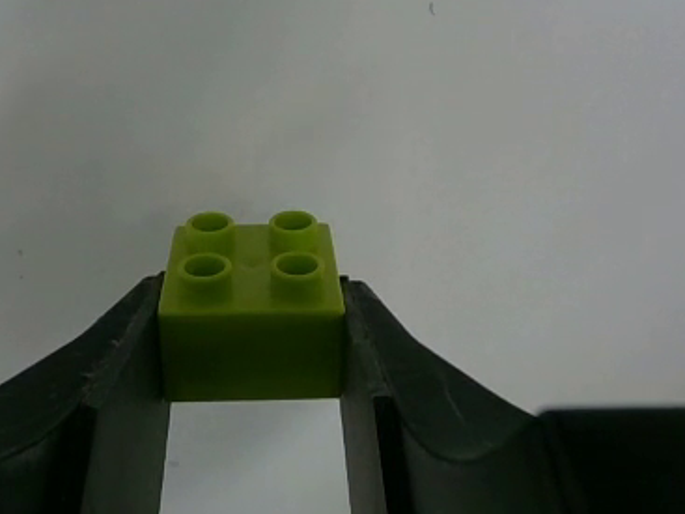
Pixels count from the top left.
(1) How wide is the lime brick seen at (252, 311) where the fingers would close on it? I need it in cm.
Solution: 3.2 cm
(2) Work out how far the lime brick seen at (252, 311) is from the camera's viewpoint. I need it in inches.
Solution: 5.0 in
